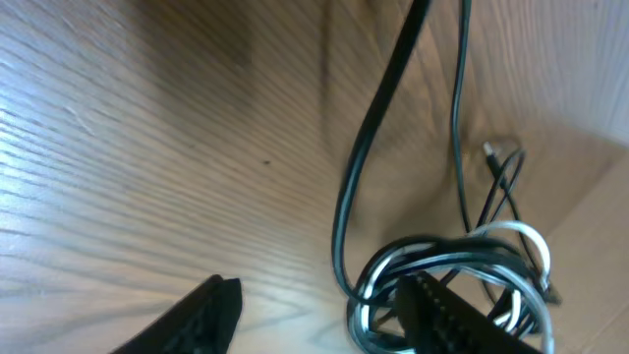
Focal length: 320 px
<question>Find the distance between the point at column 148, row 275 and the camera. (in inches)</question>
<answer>~6.5 inches</answer>
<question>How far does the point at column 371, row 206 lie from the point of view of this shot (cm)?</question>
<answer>~24.5 centimeters</answer>
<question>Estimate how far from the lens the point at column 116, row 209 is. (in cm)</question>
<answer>~13.8 centimeters</answer>
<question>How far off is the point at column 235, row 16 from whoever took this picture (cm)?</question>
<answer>~12.2 centimeters</answer>
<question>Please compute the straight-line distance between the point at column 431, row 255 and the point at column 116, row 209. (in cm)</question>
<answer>~14.3 centimeters</answer>
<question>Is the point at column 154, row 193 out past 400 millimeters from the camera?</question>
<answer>No</answer>
